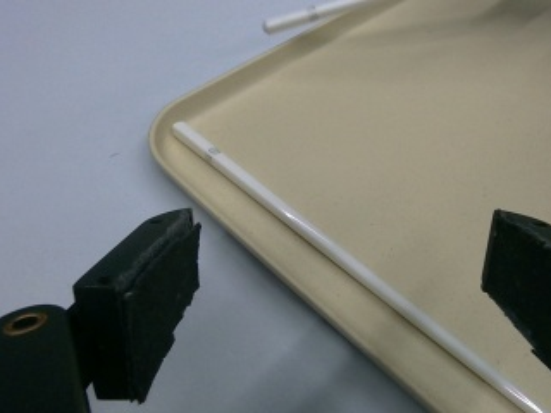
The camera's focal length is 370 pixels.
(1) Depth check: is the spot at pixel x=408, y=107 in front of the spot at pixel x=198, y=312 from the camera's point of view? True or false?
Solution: False.
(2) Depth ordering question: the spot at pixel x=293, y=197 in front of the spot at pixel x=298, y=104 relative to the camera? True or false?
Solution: True.
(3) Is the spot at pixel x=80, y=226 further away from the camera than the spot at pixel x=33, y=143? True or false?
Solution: False.
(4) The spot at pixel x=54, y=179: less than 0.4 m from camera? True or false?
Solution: True.
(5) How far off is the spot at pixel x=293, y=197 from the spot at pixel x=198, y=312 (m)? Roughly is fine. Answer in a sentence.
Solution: It comes to 0.07 m.
